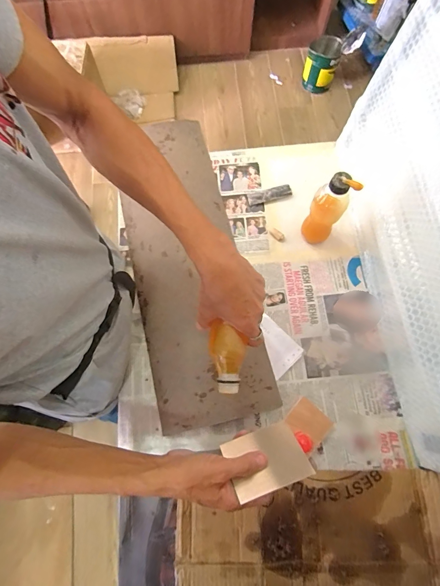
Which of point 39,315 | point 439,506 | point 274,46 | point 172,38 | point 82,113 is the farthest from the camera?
point 274,46

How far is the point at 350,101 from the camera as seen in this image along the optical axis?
1.812 meters

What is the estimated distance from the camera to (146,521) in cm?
48.9

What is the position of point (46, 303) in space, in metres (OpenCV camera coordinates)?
(-0.151, 0.009, 0.277)

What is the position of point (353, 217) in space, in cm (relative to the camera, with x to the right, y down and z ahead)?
(25.4, -14.4, 60.5)

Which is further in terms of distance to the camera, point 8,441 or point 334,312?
point 334,312

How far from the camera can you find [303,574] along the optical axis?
0.468 metres

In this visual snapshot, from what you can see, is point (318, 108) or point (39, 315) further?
point (318, 108)

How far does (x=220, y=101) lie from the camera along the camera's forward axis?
5.920 feet

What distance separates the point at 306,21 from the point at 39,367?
2.518 m

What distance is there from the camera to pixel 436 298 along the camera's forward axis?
17.28 inches

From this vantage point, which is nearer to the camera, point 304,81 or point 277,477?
point 277,477

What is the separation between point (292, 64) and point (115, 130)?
1.995m

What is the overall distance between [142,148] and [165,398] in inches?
15.24

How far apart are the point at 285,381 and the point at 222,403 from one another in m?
0.118

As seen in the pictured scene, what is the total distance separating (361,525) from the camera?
48.4 cm

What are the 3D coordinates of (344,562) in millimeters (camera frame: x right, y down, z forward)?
(184, 399, 470)

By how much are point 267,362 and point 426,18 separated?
0.540m

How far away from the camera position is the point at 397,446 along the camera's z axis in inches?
20.44

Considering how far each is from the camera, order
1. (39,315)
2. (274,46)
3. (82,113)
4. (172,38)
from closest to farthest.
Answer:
1. (39,315)
2. (82,113)
3. (172,38)
4. (274,46)

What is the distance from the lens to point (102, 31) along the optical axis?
1613 millimetres

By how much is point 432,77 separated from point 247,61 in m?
1.803

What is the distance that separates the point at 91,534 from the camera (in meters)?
1.249
